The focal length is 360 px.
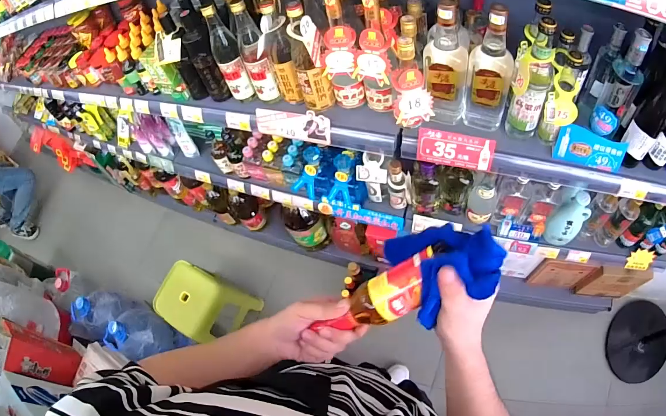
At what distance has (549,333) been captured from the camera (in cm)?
137.3

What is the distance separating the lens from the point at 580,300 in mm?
1151

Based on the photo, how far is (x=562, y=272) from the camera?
1.042m

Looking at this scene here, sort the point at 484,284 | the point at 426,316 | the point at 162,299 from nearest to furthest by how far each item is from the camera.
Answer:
1. the point at 484,284
2. the point at 426,316
3. the point at 162,299

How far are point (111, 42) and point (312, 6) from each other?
32.26 inches

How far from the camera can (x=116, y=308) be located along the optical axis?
1.302m

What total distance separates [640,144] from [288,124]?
0.732 metres

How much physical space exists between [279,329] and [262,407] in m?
0.171

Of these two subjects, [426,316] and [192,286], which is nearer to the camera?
[426,316]

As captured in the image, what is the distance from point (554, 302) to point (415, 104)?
45.39 inches

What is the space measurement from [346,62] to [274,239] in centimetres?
105.2

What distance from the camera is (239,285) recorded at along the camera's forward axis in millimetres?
1615

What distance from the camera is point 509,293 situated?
1.360 m

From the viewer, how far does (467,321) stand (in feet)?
1.092

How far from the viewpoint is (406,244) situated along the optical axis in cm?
37.5

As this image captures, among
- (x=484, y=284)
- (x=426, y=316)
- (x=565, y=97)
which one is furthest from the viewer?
(x=565, y=97)

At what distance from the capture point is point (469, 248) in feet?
1.087

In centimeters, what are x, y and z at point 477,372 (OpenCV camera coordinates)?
(15.9, 19.4, 35.5)

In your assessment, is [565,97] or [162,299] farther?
[162,299]

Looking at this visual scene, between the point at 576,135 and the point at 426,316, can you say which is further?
the point at 576,135

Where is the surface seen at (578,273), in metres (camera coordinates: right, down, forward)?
(0.832, 0.258, 1.007)

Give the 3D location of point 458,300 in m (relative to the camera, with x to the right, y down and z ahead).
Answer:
(0.118, 0.092, 0.321)

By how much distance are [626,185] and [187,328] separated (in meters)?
1.466
